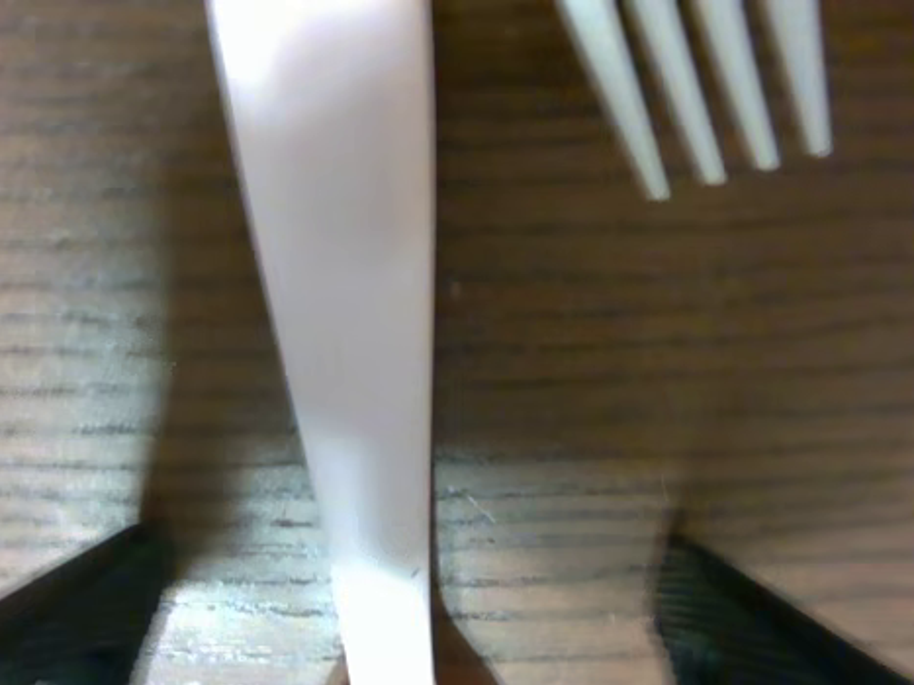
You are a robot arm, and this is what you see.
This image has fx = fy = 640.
* **jaw tip to the white fork @ (x=731, y=57) distance (cm):** 8.0
